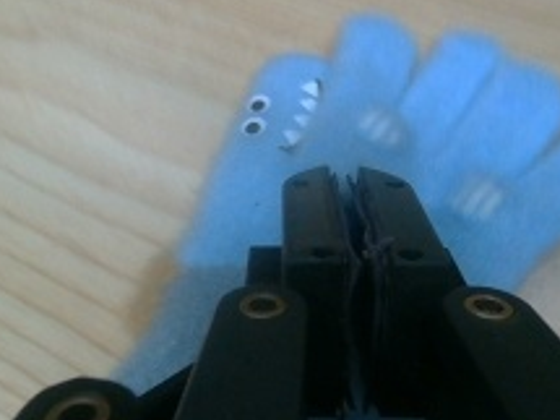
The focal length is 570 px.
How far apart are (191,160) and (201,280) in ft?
0.141

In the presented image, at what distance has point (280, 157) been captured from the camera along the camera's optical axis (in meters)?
0.111

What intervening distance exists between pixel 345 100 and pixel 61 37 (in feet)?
0.266

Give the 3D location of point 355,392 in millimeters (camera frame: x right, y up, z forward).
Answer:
(11, -27, 83)

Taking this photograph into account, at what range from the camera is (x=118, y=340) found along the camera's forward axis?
0.386ft

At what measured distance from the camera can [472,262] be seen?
0.098 meters

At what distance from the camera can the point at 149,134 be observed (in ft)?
0.449

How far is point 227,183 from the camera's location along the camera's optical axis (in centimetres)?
11.6

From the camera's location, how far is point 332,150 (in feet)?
0.359

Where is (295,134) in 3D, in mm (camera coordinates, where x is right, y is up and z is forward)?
(3, 15, 114)

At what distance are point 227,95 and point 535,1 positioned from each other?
0.092 meters

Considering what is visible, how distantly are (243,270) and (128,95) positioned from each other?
0.067 metres

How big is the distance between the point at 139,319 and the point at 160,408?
56mm

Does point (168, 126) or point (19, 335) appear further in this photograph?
point (168, 126)

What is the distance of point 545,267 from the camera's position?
123 millimetres

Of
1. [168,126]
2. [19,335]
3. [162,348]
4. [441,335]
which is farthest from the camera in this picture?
[168,126]

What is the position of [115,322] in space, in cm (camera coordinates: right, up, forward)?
(-3.4, -2.3, 11.9)

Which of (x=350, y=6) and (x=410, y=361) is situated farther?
(x=350, y=6)

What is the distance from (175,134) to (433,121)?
0.061 m

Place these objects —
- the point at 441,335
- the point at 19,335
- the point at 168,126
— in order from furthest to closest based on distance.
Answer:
the point at 168,126 > the point at 19,335 > the point at 441,335

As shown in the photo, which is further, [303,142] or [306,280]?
[303,142]

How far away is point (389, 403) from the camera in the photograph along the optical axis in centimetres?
7.9

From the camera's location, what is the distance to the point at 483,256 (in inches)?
3.90
